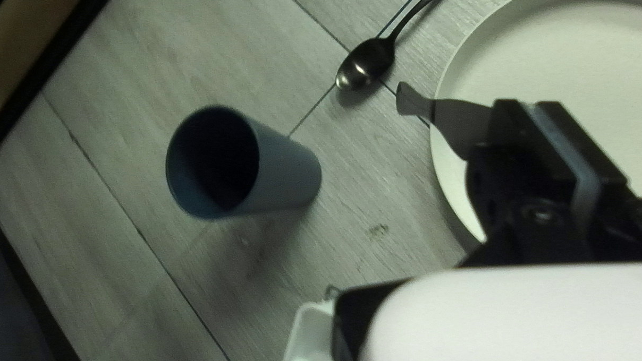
Taking depth into account, pixel (14,8) and pixel (432,50) are 59.0 centimeters apart.
Out of pixel (278,327) and pixel (49,146), closest to the camera is pixel (278,327).
Looking at pixel (603,142) and pixel (14,8), what sits nearer the lens is pixel (603,142).
Given pixel (633,8) and pixel (390,27), the farther one from the lens is pixel (390,27).
Pixel (432,50) lies at roughly 53.7 centimeters from the camera.
